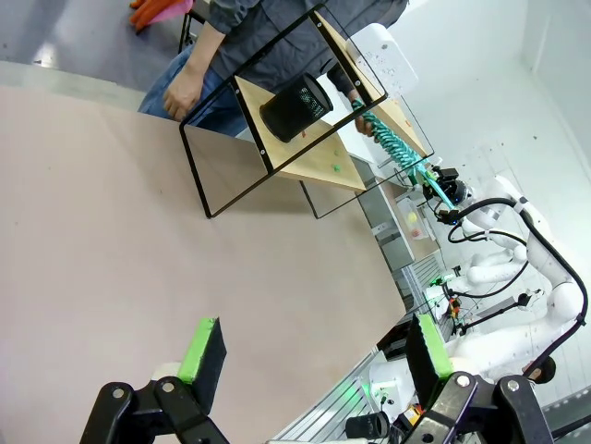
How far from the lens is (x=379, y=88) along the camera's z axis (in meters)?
0.417

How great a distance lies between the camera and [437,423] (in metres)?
0.076

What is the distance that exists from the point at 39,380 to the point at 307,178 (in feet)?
1.697

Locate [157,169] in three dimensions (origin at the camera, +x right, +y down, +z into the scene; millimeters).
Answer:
(-256, -123, 543)

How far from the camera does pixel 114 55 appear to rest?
1.769 metres

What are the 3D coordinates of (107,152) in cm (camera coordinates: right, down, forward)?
(-31.6, -14.1, 46.6)

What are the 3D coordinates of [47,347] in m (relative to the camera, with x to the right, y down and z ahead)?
(-0.282, 0.119, 0.279)

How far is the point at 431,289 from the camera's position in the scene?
2.330 m

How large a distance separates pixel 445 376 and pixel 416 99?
4.271 metres

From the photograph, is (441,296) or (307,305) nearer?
(307,305)

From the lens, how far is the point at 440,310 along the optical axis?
2221mm

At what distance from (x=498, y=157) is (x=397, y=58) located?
3.895 meters

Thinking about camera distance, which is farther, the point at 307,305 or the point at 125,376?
the point at 307,305

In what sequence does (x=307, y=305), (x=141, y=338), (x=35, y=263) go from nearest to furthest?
(x=35, y=263) < (x=141, y=338) < (x=307, y=305)

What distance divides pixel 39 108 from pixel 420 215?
3024 mm

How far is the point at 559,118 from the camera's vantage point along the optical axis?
3015 mm

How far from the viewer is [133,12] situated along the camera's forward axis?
210.9 centimetres

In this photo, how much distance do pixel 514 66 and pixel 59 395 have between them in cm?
485.2

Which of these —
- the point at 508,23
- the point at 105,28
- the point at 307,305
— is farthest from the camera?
the point at 508,23

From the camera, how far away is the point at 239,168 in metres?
0.749

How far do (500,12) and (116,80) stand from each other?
3.396 m

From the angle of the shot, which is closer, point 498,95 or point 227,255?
point 227,255

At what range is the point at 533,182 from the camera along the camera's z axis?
3.306 metres
